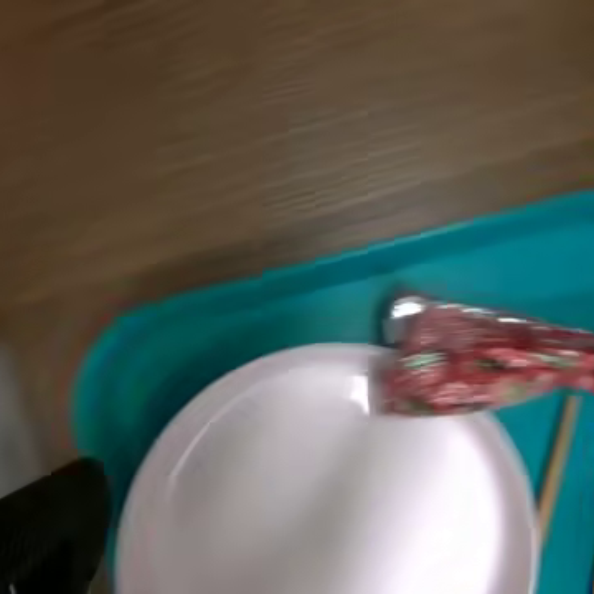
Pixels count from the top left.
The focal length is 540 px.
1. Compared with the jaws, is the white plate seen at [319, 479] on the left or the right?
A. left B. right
A
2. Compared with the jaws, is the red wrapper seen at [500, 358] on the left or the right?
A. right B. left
A
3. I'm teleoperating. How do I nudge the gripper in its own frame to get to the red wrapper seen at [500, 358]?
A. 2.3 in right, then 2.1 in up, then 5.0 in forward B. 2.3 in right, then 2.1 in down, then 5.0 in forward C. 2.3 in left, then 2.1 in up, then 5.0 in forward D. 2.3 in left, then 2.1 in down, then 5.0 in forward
B
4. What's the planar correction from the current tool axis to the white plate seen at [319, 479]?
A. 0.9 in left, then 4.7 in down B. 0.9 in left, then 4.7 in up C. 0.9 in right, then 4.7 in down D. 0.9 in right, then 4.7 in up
A
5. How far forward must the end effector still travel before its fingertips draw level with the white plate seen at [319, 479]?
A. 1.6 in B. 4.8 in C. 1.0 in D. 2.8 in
B
